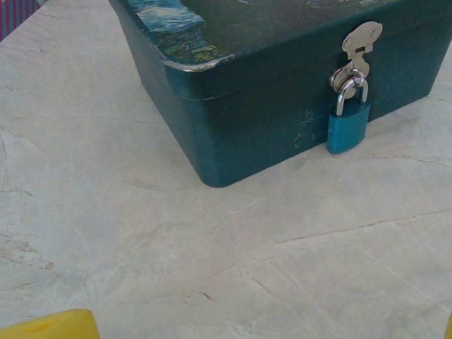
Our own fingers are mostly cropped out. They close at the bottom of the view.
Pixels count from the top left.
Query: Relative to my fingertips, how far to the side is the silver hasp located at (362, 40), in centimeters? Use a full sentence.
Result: Measured sideways from the fingers, the position of the silver hasp located at (362, 40) is 4.2 cm right.
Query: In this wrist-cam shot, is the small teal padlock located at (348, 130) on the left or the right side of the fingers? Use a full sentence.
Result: Relative to my fingers, the small teal padlock located at (348, 130) is on my right.
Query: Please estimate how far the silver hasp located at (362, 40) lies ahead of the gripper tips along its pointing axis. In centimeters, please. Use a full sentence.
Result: The along-axis distance from the fingertips to the silver hasp located at (362, 40) works out to 10.3 cm.
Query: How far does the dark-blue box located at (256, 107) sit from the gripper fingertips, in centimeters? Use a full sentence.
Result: The dark-blue box located at (256, 107) lies roughly 9.9 cm from the fingertips.
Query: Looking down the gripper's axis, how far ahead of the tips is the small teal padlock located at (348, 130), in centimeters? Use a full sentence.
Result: Along where the gripper points, the separation between its tips and the small teal padlock located at (348, 130) is 11.8 cm.
